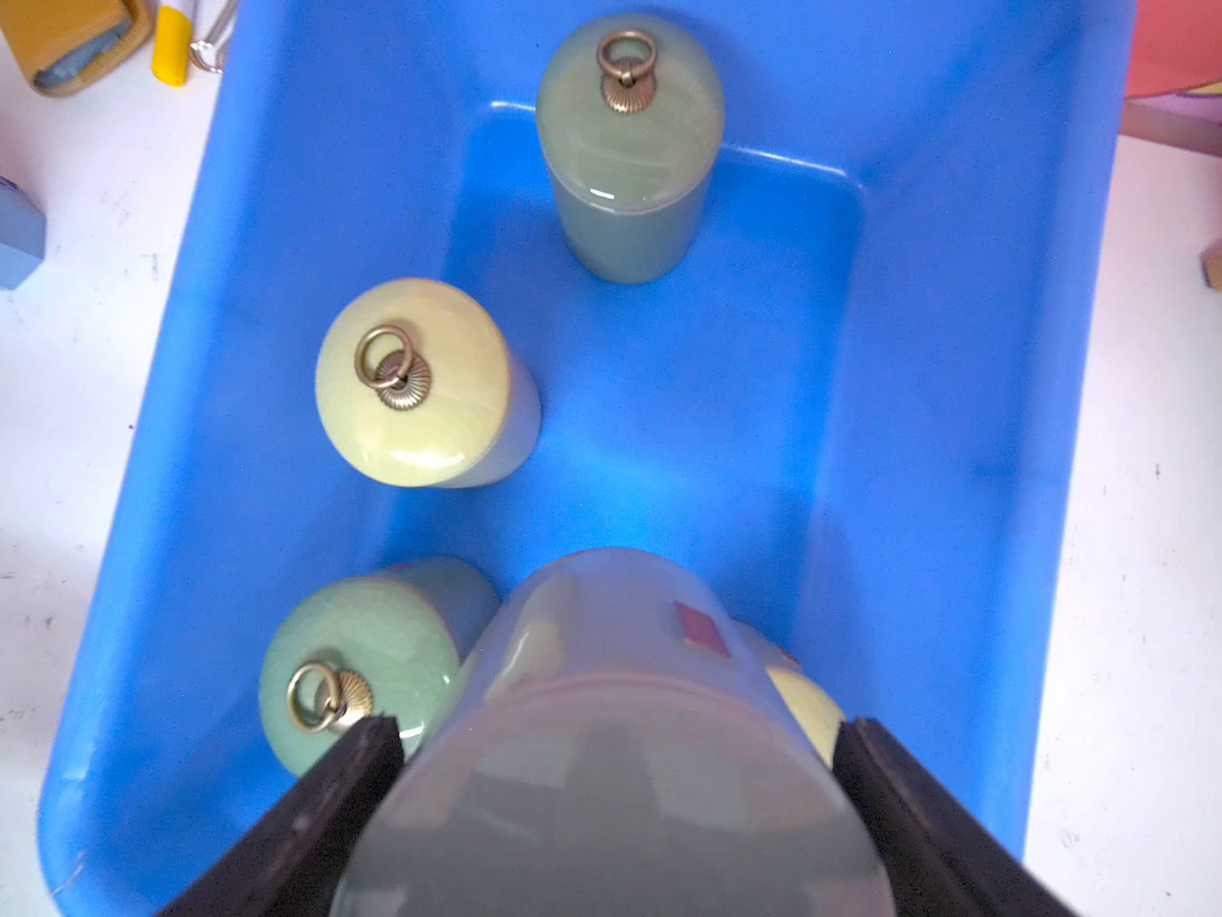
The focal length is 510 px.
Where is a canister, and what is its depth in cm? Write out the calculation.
Location: (629, 103)
Edges: (537, 122), (711, 169)
Size in pixels = sqrt((711 - 537)^2 + (169 - 122)^2) = 180 px
Physical size ≈ 7.6 cm
Depth = focal length * physical size / size in pixels = 510 * 7.6 / 180 = 21.5 cm
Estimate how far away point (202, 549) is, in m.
0.193
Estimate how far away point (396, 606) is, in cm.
20.2
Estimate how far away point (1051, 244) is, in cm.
17.3
